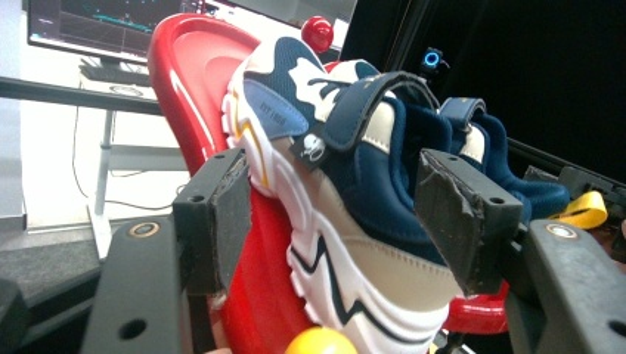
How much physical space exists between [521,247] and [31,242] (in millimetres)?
1780

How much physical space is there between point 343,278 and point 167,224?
10.1cm

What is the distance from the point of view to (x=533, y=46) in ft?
3.869

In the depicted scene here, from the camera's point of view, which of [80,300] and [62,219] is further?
[62,219]

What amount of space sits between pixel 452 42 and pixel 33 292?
6.280ft

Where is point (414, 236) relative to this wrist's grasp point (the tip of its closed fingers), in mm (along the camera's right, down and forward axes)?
(38, 30, 27)

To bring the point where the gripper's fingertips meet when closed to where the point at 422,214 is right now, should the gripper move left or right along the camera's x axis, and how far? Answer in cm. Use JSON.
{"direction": "right", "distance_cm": 3.1}

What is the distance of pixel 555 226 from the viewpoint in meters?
0.070

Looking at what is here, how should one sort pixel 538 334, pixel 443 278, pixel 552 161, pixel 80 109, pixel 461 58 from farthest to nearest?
pixel 80 109 > pixel 461 58 > pixel 552 161 > pixel 443 278 > pixel 538 334

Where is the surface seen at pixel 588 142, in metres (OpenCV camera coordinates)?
(0.929, -0.118, 1.073)

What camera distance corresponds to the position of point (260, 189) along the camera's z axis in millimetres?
192

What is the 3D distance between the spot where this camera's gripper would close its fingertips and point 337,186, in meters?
0.050

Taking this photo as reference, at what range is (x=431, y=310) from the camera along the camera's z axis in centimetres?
14.7

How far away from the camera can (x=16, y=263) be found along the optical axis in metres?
1.227

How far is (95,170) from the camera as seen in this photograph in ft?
5.041

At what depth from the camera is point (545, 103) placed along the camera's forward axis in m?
1.155

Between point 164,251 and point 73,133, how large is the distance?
191.0 centimetres

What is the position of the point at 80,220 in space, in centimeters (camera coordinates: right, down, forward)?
(-112.9, 21.1, 154.3)

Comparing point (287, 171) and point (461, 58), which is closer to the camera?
point (287, 171)

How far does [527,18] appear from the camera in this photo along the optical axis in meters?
1.191

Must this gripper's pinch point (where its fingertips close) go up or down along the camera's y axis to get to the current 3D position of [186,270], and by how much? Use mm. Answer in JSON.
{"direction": "down", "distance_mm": 27}

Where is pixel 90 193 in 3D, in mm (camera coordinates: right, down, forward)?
(-1161, 88, 1662)

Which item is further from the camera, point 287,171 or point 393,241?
point 287,171

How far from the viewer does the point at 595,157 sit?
1062 millimetres

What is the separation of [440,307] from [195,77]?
0.204 metres

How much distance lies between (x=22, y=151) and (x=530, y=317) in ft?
5.561

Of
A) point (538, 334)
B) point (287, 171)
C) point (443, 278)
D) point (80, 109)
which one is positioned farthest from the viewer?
point (80, 109)
